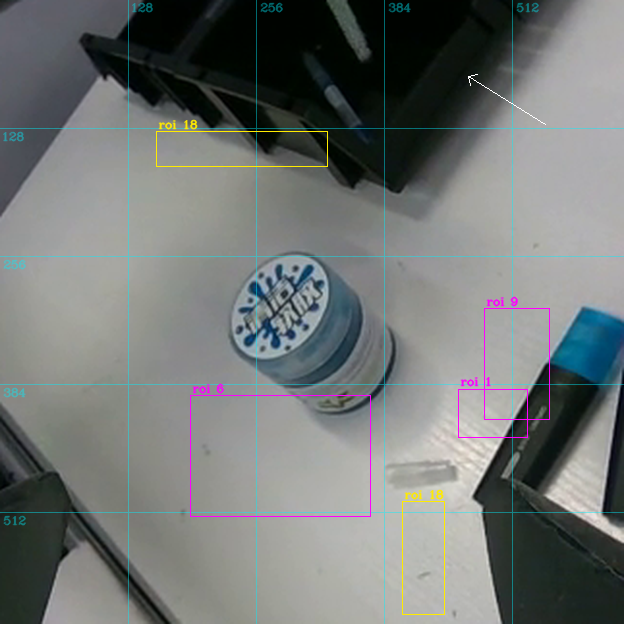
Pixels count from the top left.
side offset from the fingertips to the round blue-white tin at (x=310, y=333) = right: 0.01 metres
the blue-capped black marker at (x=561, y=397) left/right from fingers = right: 0.12 metres
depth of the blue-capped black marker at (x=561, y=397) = 0.34 metres
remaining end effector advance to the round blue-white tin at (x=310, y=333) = 0.18 metres
